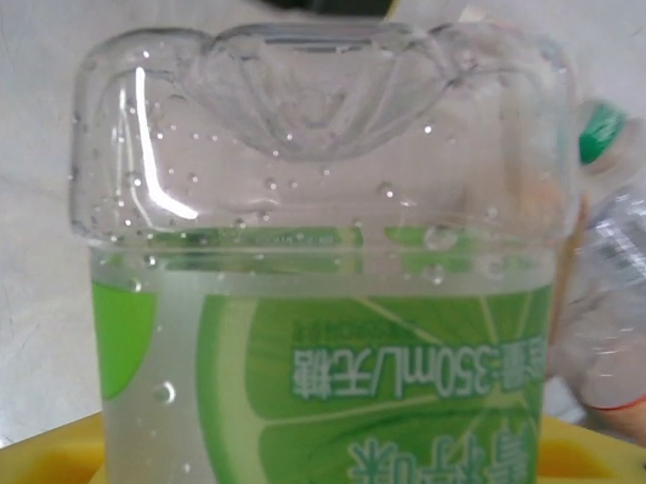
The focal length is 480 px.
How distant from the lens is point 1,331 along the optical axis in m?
0.240

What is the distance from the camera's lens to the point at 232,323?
3.5 cm

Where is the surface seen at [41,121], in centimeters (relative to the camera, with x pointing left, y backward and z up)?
(17.5, -28.5, 7.5)

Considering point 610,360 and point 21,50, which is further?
point 21,50

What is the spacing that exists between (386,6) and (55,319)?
22.2 cm

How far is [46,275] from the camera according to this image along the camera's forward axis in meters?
0.254

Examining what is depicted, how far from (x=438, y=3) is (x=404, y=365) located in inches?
16.00

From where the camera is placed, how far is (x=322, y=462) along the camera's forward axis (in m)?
0.035

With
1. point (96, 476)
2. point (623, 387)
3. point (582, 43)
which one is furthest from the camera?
point (582, 43)

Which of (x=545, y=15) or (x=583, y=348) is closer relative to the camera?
(x=583, y=348)

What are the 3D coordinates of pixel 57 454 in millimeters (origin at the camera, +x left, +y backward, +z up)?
(39, -69, -32)

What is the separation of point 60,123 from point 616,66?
16.36 inches

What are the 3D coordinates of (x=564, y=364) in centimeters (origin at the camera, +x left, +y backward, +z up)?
(-12.1, -24.5, -6.2)

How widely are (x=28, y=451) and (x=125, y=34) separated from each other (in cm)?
31.4

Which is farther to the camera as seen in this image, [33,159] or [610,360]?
[33,159]

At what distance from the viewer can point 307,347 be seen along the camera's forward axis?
0.116ft

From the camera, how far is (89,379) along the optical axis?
24.1cm

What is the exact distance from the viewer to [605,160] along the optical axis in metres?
0.316

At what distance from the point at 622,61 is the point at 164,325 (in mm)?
461

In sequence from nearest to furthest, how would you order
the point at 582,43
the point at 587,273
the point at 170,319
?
the point at 170,319
the point at 587,273
the point at 582,43

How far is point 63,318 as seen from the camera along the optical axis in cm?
24.8

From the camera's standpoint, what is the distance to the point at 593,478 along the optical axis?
0.218 ft

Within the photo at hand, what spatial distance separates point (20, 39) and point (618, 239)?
39.0 cm
